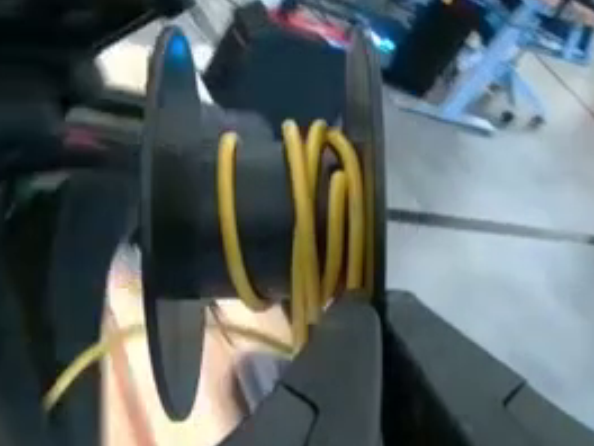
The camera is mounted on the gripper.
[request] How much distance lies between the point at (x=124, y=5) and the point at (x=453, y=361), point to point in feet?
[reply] 0.3 feet
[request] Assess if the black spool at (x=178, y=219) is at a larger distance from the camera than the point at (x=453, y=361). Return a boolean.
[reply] true
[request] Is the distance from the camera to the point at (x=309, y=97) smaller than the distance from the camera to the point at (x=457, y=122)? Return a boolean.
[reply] true
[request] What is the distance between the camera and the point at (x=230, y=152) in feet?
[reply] 0.4 feet
